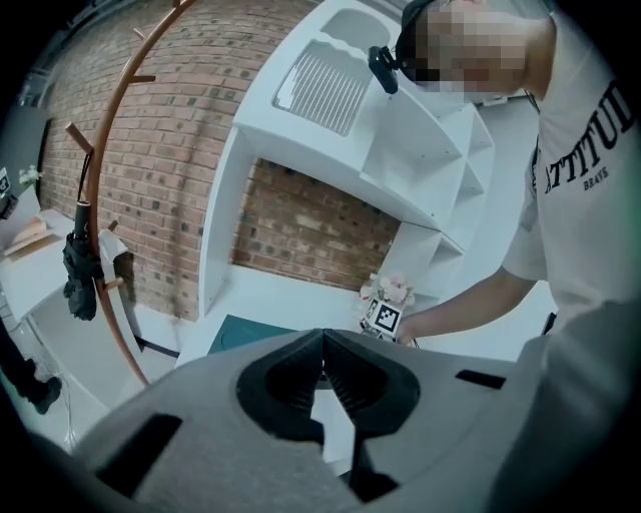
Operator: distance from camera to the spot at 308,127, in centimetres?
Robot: 25.5 centimetres or so.
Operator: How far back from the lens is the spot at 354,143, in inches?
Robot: That's 11.3 inches.
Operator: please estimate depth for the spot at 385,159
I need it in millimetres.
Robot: The depth is 555 millimetres.
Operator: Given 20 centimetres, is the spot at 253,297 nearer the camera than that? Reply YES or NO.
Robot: NO
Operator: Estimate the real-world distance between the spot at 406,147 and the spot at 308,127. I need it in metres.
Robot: ~0.542 metres
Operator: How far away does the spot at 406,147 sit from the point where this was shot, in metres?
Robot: I'd say 0.538 metres.
